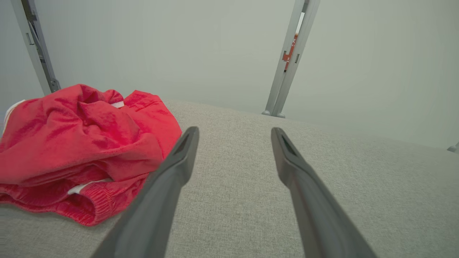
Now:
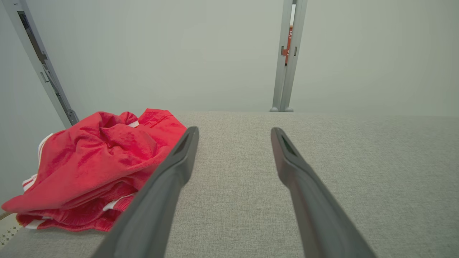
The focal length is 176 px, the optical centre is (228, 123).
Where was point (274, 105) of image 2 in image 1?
[267, 108]
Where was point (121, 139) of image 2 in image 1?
[100, 118]
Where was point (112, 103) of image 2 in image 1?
[100, 79]
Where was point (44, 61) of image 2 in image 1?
[33, 22]
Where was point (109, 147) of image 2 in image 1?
[85, 124]
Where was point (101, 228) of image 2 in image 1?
[63, 212]
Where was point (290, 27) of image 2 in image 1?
[295, 35]
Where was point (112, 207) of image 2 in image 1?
[78, 191]
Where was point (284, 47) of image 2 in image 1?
[286, 52]
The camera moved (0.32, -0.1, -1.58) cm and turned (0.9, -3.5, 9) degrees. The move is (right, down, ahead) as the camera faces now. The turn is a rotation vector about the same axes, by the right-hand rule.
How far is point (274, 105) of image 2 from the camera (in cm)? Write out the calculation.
Match in image 1: (267, 108)
Lens distortion: small
Corrected for the turn = (267, 108) rotated by (-0.9, 3.5, -9) degrees = (276, 104)
Disparity in x = 276 − 274 = 2 px, too small to triangulate
Estimated depth ≈ 79.5 cm
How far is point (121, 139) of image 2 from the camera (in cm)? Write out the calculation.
Match in image 1: (100, 118)
Lens distortion: small
Corrected for the turn = (100, 118) rotated by (-0.9, 3.5, -9) degrees = (117, 139)
Disparity in x = 117 − 121 = -4 px, too small to triangulate
Estimated depth ≈ 22.5 cm
